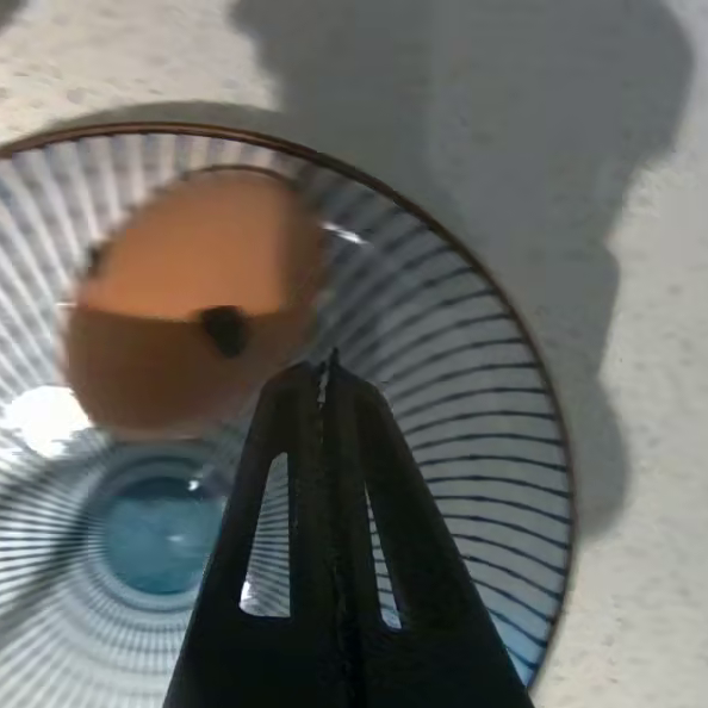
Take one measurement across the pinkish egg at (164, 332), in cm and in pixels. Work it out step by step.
Physical size ≈ 6.8 cm
Edges: (84, 411), (304, 197)
Size in the image = √((304 − 84)² + (411 − 197)²) = 307 px
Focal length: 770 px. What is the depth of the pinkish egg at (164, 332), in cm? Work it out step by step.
Depth = focal length × physical size / size in the image = 770 × 6.8 / 307 = 17.1 cm
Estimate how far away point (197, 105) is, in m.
0.172
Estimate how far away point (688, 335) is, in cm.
19.7
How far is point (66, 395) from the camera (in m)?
0.177
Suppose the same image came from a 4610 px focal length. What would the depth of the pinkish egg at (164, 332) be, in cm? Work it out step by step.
Depth = focal length × physical size / size in the image = 4610 × 6.8 / 307 = 102.1 cm
